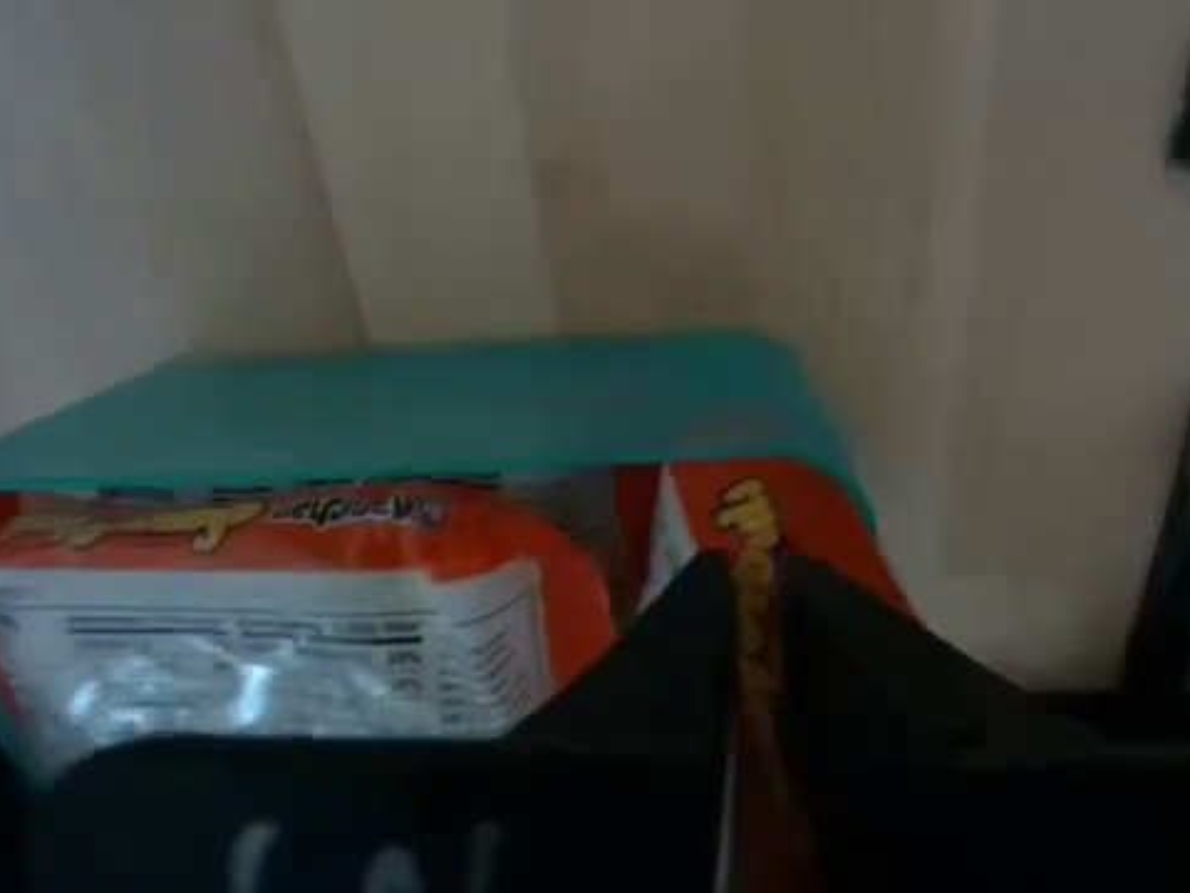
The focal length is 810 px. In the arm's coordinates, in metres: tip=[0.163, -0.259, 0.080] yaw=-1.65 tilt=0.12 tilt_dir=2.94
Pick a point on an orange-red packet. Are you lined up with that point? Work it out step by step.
Orange-red packet: pixel (749, 537)
Going straight down, the gripper lands at: (768, 594)
Gap right in the picture ≈ -0.003 m
Gap up in the picture ≈ 0.009 m
Picture right, in the arm's axes = (cos(yaw), sin(yaw)) = (cos(-1.65), sin(-1.65)) = (-0.079, -0.997)
Picture up, in the arm's axes = (-sin(yaw), cos(yaw)) = (0.997, -0.079)
Move = gap right · picture right + gap up · picture up = -0.003 · (-0.079, -0.997) + 0.009 · (0.997, -0.079) = (0.009, 0.002) m
Goal = tip + move = (0.163, -0.259) + (0.009, 0.002) = (0.172, -0.257) m
Length of the move = √(0.009² + 0.002²) = 0.009 m
Lined up (within 0.02 m)? 0.009 < 0.02, so yes
